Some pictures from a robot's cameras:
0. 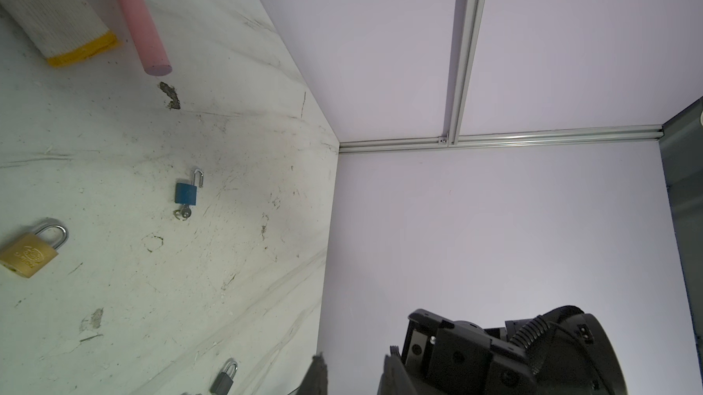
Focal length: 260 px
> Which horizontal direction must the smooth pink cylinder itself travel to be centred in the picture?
Right
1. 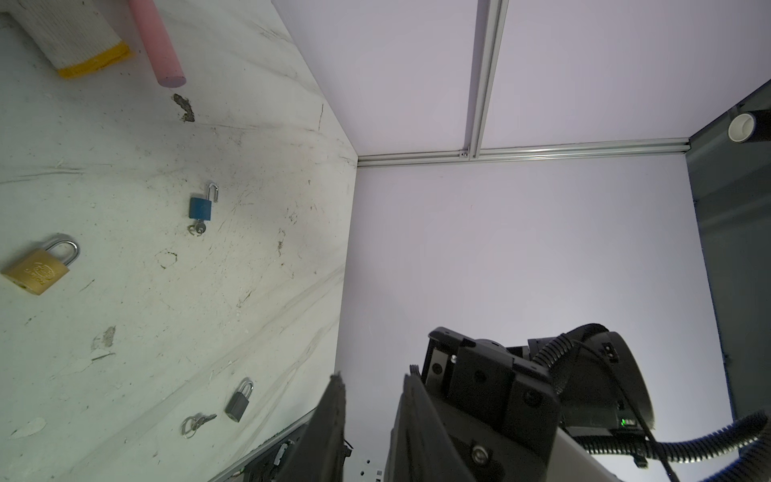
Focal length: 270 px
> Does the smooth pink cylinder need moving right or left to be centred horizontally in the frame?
Right
